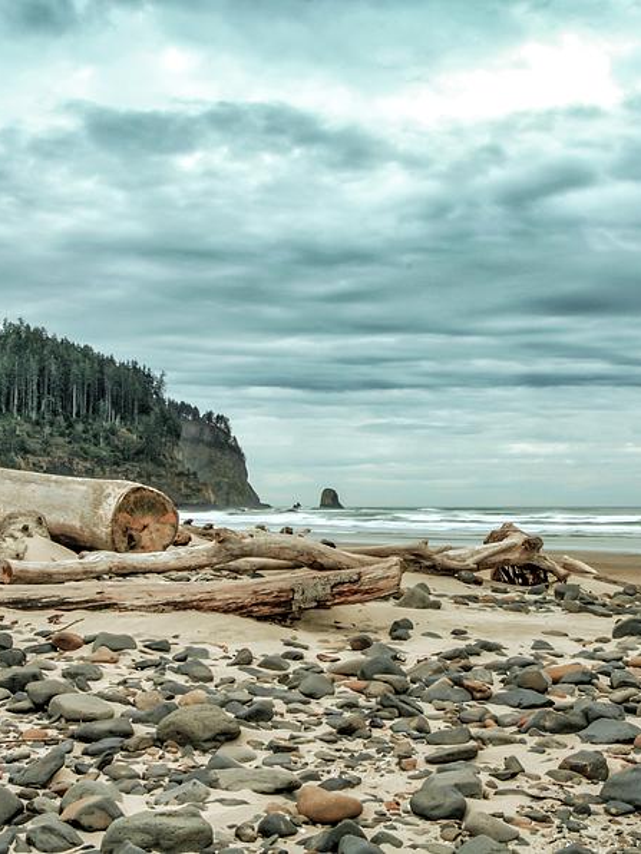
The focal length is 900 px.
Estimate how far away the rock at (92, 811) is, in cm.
318.2
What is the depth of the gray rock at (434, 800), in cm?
335.9
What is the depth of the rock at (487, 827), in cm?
322.7
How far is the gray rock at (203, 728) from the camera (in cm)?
403.1
